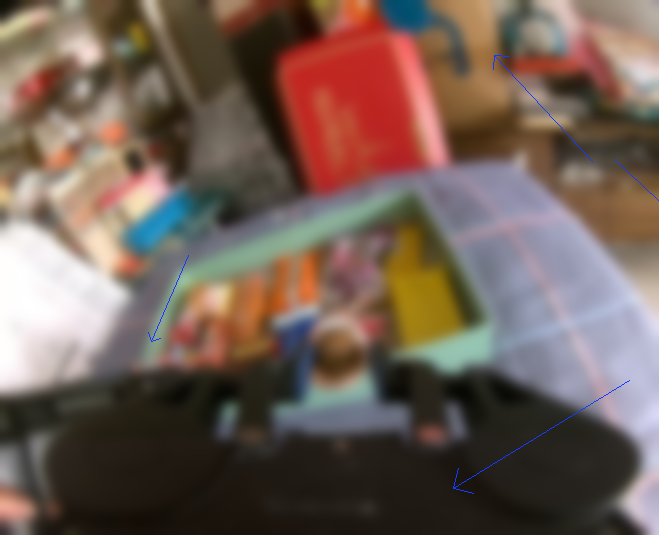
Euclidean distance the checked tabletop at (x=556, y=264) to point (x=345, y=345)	0.291 metres.
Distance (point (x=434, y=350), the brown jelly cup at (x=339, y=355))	0.110 metres.
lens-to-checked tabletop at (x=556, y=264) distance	0.289 metres.
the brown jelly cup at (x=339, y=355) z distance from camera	0.138 metres.
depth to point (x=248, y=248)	0.432 metres.
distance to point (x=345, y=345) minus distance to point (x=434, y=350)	-0.078 metres.
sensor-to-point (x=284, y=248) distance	0.435 metres.
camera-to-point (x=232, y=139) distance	1.030 metres.
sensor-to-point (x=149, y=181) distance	0.913 metres.
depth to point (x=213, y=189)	1.161 metres.
